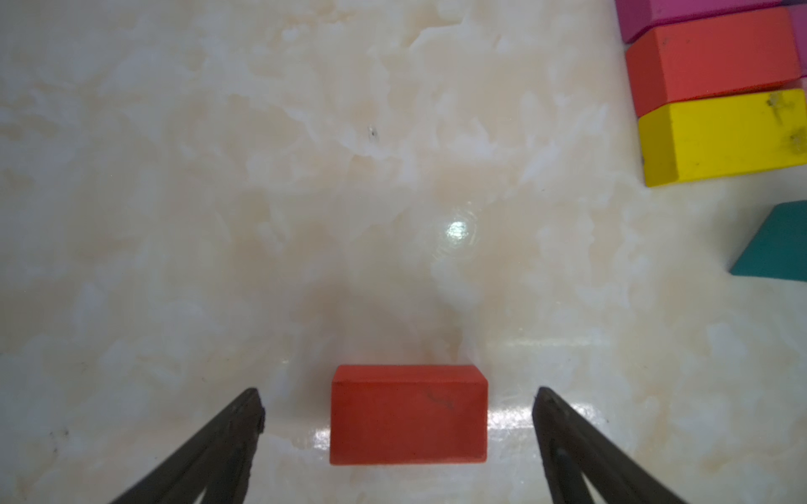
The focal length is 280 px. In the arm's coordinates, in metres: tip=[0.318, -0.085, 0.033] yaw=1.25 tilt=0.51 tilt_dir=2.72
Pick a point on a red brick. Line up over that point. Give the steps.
Red brick: at (408, 414)
Spot straight below the gripper: (398, 389)
Error right in the image: about 0.004 m
Error up in the image: about -0.008 m
Image right, in the arm's axes = (cos(yaw), sin(yaw)) = (cos(1.25), sin(1.25)) = (0.315, 0.949)
Image up, in the arm's axes = (-sin(yaw), cos(yaw)) = (-0.949, 0.315)
Move = error right * image right + error up * image up = 0.004 * (0.315, 0.949) + (-0.008) * (-0.949, 0.315) = (0.009, 0.001) m
Goal = tip + move = (0.318, -0.085) + (0.009, 0.001) = (0.327, -0.084) m
Distance to move = sqrt(0.009^2 + 0.001^2) = 0.009 m
Lined up to begin with (within 0.02 m)? 0.009 < 0.02, so yes
